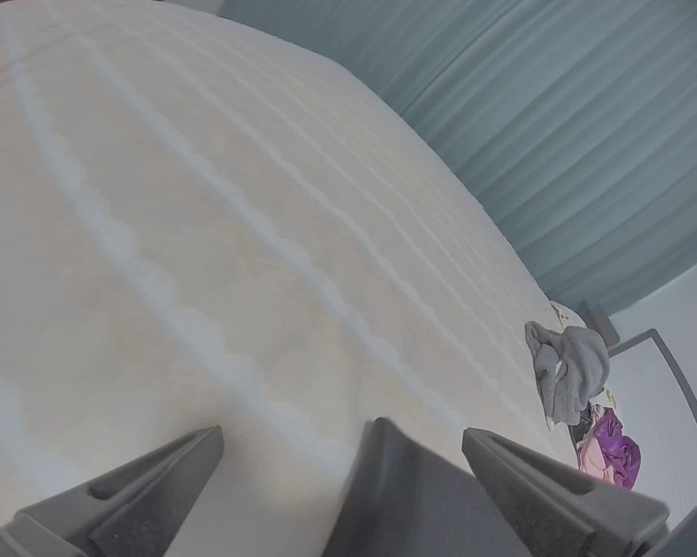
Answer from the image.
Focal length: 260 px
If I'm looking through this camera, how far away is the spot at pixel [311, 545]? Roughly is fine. 7 centimeters.
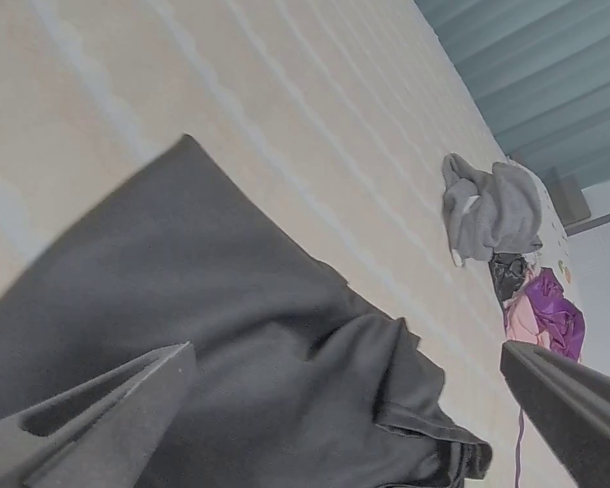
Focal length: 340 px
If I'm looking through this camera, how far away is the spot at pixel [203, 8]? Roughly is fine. 22 centimeters.
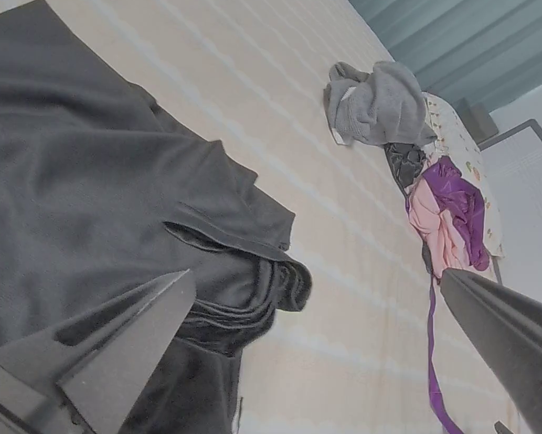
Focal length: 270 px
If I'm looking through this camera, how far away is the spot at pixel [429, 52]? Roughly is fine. 115 centimeters.
